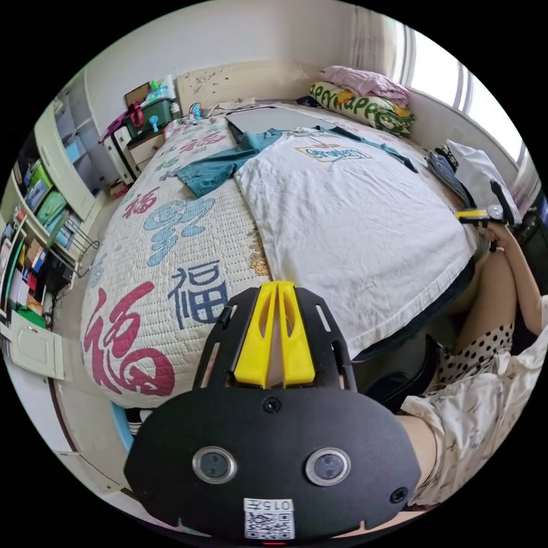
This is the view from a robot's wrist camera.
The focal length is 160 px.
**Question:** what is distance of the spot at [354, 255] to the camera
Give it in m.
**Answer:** That's 0.321 m.

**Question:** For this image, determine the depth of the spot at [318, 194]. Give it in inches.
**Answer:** Roughly 15.9 in.

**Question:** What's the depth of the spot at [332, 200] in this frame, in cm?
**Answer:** The camera is 39.5 cm from the spot at [332, 200].

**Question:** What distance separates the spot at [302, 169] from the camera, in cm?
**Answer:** About 47.1 cm.

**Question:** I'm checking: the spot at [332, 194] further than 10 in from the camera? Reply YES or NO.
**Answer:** YES.

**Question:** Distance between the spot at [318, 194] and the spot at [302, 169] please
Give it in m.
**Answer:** It's about 0.159 m.

